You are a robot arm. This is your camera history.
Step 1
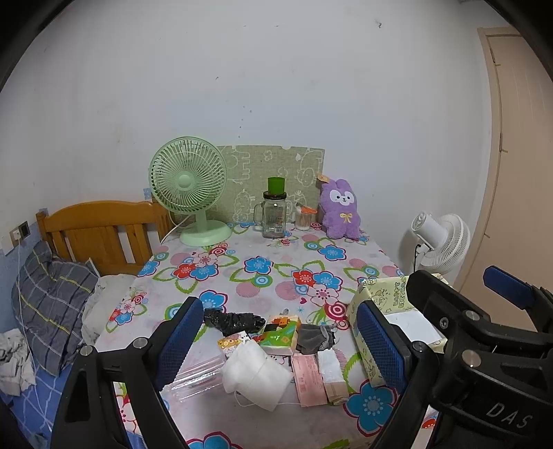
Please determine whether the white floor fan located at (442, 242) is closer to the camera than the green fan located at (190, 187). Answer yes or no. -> No
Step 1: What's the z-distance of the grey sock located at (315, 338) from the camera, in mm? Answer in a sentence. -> The grey sock located at (315, 338) sits 296 mm from the camera.
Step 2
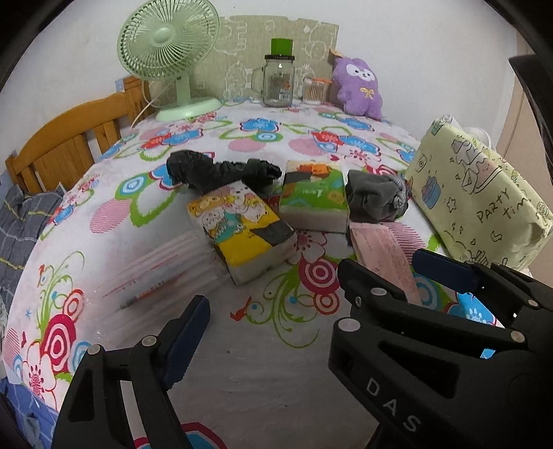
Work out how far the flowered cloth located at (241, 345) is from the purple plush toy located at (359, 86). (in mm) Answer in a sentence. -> The purple plush toy located at (359, 86) lies at a distance from the flowered cloth located at (241, 345) of about 605 mm.
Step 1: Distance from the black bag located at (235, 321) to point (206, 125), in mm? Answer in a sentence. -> The estimated distance from the black bag located at (235, 321) to point (206, 125) is 626 mm.
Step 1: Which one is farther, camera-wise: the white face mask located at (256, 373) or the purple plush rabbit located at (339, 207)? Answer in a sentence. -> Given the white face mask located at (256, 373) and the purple plush rabbit located at (339, 207), the farther one from the lens is the purple plush rabbit.
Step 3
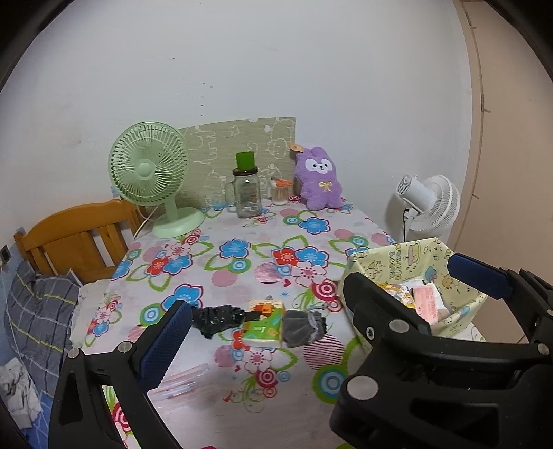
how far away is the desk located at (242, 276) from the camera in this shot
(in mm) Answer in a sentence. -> The camera sees the desk located at (242, 276) at a depth of 402 mm.
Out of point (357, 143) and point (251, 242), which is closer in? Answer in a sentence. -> Comparing how far point (357, 143) and point (251, 242) are from the camera, the nearer is point (251, 242).
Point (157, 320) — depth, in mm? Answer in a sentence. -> Seen from the camera, point (157, 320) lies at a depth of 307 mm.
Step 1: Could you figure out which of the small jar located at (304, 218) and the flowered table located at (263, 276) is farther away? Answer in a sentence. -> Comparing how far the small jar located at (304, 218) and the flowered table located at (263, 276) are from the camera, the farther is the small jar.
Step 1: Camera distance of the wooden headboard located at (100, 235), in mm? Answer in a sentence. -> The z-distance from the camera to the wooden headboard located at (100, 235) is 700 mm.
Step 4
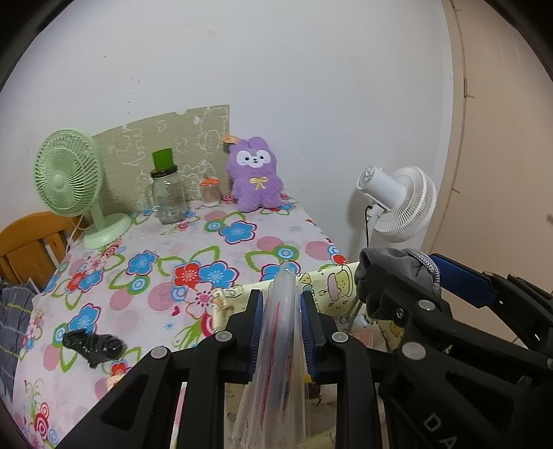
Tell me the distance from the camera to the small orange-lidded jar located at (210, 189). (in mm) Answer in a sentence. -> The depth at the small orange-lidded jar located at (210, 189) is 544 mm.
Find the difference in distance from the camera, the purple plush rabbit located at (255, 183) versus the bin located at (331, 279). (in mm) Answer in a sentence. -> Relative to the bin located at (331, 279), the purple plush rabbit located at (255, 183) is further back by 304 mm.
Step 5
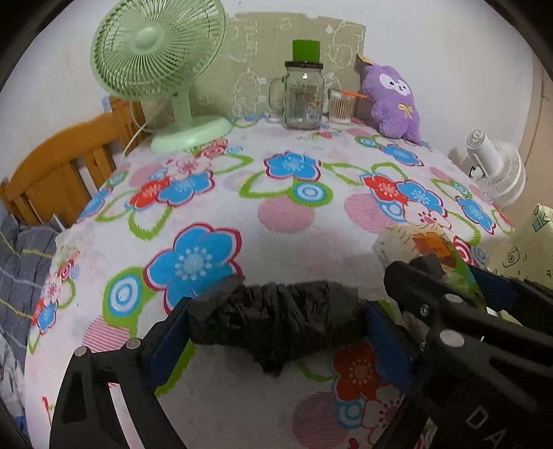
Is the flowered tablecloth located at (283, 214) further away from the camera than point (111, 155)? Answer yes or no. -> No
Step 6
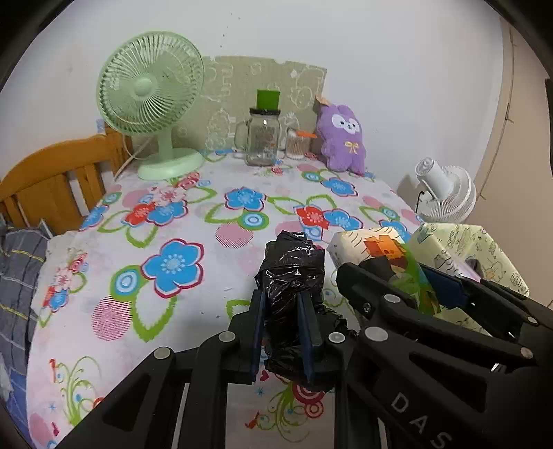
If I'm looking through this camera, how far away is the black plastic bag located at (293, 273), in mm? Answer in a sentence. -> The depth of the black plastic bag located at (293, 273) is 128 mm.
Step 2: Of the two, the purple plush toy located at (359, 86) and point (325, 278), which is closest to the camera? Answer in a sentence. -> In the depth comparison of the purple plush toy located at (359, 86) and point (325, 278), the closer one is point (325, 278).
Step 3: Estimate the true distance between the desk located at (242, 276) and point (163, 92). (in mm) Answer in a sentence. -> The actual distance between the desk located at (242, 276) and point (163, 92) is close to 615 mm.
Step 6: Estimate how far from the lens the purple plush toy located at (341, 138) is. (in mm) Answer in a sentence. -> The distance from the camera to the purple plush toy located at (341, 138) is 496 mm.
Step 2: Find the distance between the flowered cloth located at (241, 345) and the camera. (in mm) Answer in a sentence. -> The range from the camera to the flowered cloth located at (241, 345) is 108 mm.
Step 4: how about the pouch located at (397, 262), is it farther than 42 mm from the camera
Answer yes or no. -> Yes
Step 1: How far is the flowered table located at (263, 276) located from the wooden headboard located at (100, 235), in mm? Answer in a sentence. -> Taking depth into account, the flowered table located at (263, 276) and the wooden headboard located at (100, 235) are 790 mm apart.
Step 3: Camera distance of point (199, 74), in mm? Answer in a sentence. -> Point (199, 74) appears at a camera distance of 473 mm.
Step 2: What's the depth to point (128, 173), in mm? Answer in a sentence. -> Point (128, 173) sits 227 mm from the camera.
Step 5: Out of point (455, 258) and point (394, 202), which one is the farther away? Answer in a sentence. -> Measured from the camera, the farther of point (455, 258) and point (394, 202) is point (394, 202).
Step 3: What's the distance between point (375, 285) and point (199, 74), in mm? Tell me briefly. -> Straight-line distance, point (375, 285) to point (199, 74): 722 mm.
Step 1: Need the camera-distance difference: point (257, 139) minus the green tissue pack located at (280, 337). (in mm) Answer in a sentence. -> The camera's distance to point (257, 139) is greater than its distance to the green tissue pack located at (280, 337) by 359 mm.
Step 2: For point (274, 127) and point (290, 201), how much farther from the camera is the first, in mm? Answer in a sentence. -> The extra depth of point (274, 127) over point (290, 201) is 176 mm.
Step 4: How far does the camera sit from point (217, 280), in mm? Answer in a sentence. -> Point (217, 280) sits 336 mm from the camera.
